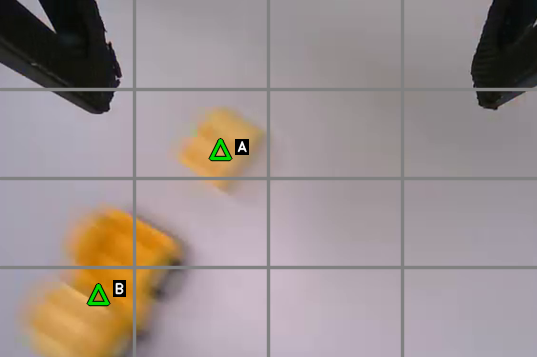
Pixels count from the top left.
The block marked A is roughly 4.1 cm across.
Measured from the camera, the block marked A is 22.9 cm away.
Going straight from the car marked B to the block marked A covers 11.1 cm.
